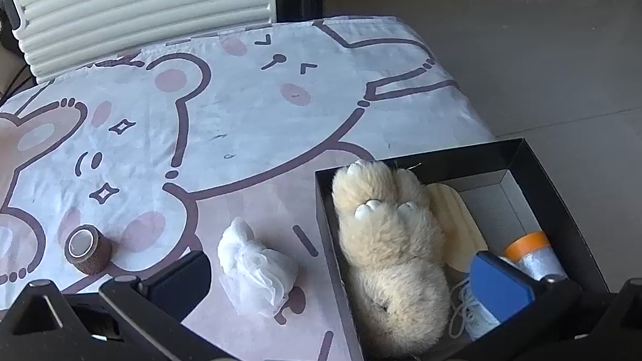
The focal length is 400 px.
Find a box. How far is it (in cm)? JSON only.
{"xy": [545, 200], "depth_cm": 33.0}
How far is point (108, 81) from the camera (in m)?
0.46
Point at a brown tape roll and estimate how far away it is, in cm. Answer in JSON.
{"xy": [89, 248], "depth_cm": 29.7}
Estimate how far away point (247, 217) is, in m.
0.36
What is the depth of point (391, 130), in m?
0.43
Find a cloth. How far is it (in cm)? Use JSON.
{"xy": [247, 95], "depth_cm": 45.5}
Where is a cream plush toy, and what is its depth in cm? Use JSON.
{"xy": [394, 242], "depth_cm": 27.2}
